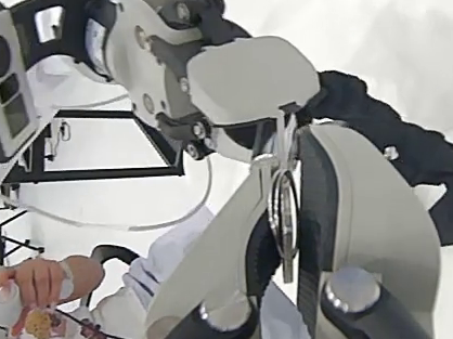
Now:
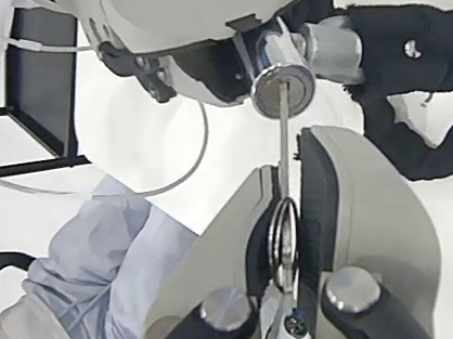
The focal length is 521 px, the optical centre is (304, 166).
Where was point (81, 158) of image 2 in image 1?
[182, 170]
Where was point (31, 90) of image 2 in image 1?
hidden
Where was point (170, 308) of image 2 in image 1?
on the gripper
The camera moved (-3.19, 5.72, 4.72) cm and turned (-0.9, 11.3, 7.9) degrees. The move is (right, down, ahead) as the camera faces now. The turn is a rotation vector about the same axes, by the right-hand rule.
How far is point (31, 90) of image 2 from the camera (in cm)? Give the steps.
Match in image 1: hidden, so can't triangulate
Depth by eye: about 128.8 cm
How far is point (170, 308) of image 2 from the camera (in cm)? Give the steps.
Match in image 1: it moves with the camera, so can't triangulate
Depth by eye: about 9.2 cm
